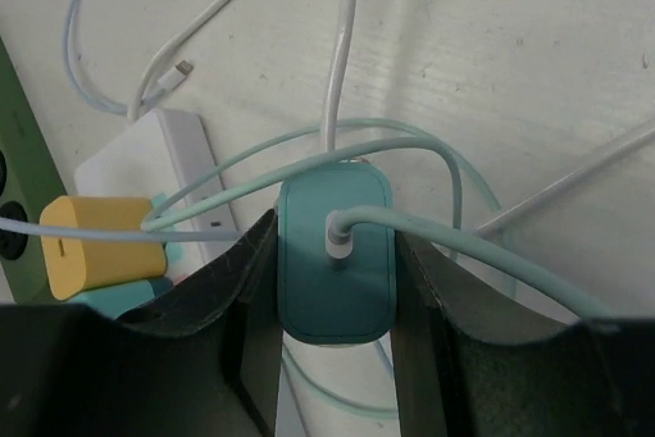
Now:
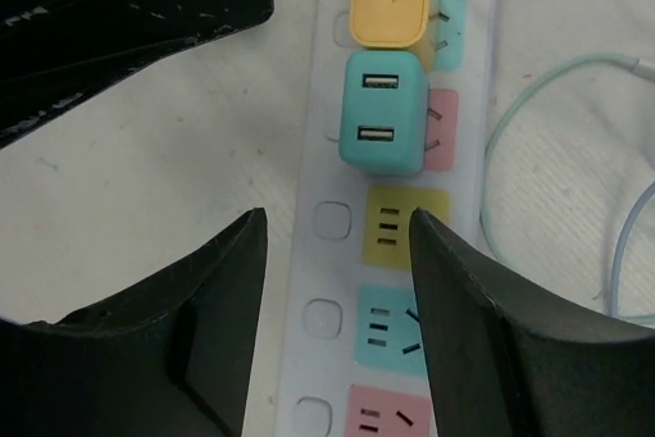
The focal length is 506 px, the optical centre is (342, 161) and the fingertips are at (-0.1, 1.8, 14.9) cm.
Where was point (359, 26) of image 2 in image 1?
[55, 289]
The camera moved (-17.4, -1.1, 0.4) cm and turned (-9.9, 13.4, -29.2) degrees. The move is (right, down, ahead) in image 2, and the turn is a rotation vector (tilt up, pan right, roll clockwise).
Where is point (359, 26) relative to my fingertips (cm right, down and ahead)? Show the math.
Match in image 1: (55, 289)
Lens distortion: small
Without the rotation = (55, 289) rotated by (9.9, -13.4, 29.2) degrees = (-133, 1)
Disparity in x = -133 - 359 = -492 px
Pixels from centre = -133 - 342 = -475 px
Depth = (focal length × move right - pixels from centre × move ahead) / disparity = (506 × (-17.4) - (-475) × 0.4) / (-492) = (-8804.4 - (-190)) / (-492) = -8614.4 / (-492) = 17.5 cm
Right of the camera = (x - centre x) × depth / focal length = (359 - 342) × 17.5 / 506 = 0.6 cm
Down from the camera = (y - centre y) × depth / focal length = (26 - 161) × 17.5 / 506 = -4.7 cm
Offset = (right, down, depth) - fingertips = (0.6, -4.7, 17.5) - (-0.1, 1.8, 14.9) = (0.7, -6.5, 2.6) cm
Would the fingertips close on that exact spot? no
